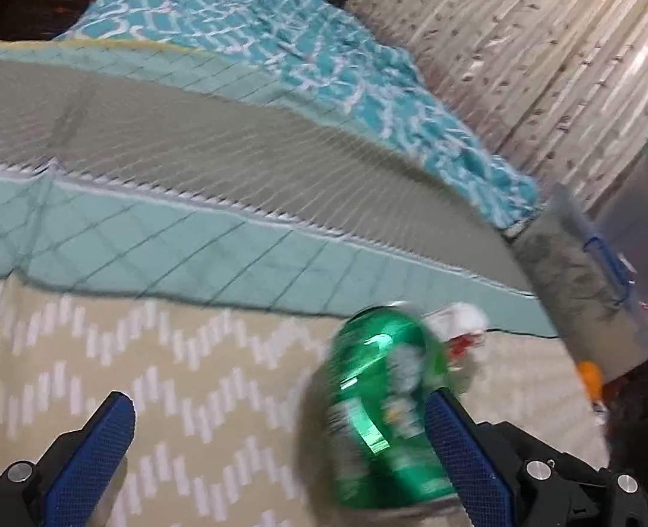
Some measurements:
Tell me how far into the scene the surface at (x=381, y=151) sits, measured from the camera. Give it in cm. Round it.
approximately 54cm
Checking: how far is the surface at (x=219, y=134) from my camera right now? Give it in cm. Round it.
approximately 33cm
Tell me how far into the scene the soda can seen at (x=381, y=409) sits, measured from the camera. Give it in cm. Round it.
approximately 14cm
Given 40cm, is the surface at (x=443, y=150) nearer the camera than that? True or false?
false
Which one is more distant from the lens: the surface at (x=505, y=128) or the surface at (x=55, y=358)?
the surface at (x=505, y=128)
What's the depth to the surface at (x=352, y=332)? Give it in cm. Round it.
approximately 17cm
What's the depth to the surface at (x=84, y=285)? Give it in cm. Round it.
approximately 15cm
